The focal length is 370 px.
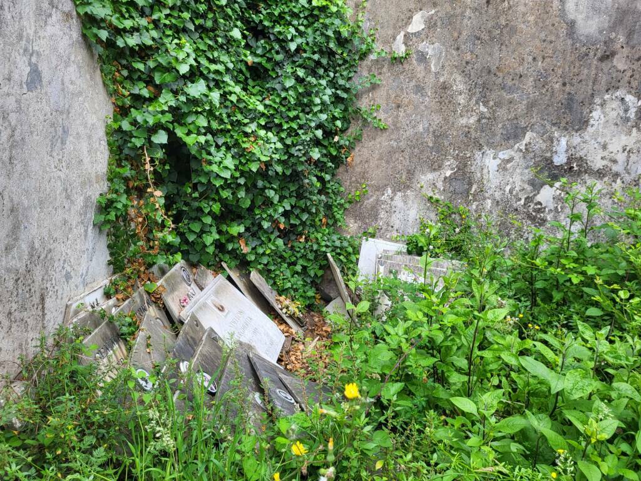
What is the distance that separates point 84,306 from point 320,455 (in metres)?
1.89

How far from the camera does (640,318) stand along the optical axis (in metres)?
1.99

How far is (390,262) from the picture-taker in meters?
4.31

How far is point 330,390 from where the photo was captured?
2266mm

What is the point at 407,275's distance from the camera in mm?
4043

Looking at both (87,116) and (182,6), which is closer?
(87,116)

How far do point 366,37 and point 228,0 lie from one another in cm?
173

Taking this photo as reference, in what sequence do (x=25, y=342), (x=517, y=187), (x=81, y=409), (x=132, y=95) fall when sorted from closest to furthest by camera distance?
1. (x=81, y=409)
2. (x=25, y=342)
3. (x=132, y=95)
4. (x=517, y=187)

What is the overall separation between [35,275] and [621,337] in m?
3.58

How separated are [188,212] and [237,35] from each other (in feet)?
5.72

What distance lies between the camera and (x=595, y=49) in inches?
154

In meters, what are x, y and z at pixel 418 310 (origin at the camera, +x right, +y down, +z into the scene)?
(0.51, 0.36, 1.92)

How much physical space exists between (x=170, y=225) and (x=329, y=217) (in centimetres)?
208

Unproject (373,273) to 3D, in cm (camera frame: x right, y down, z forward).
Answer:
(62, 38, 435)

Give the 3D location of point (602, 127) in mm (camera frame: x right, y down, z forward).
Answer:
(2994, -1200, 3945)

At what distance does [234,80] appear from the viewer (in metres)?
3.70

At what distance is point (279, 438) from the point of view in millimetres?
1492

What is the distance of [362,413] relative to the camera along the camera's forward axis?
1.42 metres

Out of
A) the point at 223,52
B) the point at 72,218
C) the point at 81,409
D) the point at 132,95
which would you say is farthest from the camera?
the point at 223,52

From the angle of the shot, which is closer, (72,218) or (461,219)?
(72,218)

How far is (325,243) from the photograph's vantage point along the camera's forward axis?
4.45 m

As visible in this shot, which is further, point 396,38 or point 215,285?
point 396,38

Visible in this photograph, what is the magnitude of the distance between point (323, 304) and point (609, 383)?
3.12 m
